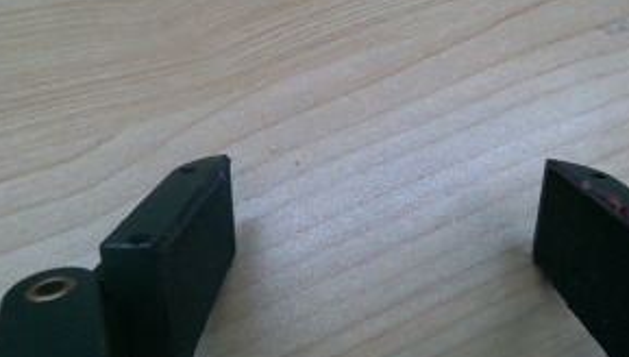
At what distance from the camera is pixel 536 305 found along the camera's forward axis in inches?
4.05

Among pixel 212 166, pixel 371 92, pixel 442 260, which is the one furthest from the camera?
pixel 371 92

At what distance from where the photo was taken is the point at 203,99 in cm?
13.1

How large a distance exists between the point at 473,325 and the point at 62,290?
0.080m

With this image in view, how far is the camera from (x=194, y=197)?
0.252 feet

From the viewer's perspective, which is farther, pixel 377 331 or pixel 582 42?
pixel 582 42

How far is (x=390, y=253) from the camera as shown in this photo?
0.360ft

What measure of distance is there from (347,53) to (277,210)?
52mm

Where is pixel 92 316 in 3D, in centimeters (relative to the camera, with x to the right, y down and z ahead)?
(-2.6, 1.6, 5.7)

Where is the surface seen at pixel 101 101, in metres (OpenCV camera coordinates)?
(-0.058, -0.021, 0.131)

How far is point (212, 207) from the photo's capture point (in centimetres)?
8.1

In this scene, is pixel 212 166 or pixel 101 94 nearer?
pixel 212 166

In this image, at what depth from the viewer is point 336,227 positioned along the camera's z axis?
0.113m

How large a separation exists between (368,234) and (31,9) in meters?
0.124

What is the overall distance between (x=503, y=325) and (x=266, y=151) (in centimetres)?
7.0

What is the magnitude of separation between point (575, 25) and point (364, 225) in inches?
3.65

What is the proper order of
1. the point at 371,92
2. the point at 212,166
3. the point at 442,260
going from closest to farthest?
the point at 212,166, the point at 442,260, the point at 371,92

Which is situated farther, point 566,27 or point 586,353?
point 566,27

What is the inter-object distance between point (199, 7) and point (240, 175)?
6.0 centimetres

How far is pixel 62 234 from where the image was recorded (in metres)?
0.115

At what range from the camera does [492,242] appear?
110 mm

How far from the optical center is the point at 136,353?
0.221 feet

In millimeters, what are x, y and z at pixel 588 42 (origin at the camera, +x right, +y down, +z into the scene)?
(82, -41, 135)
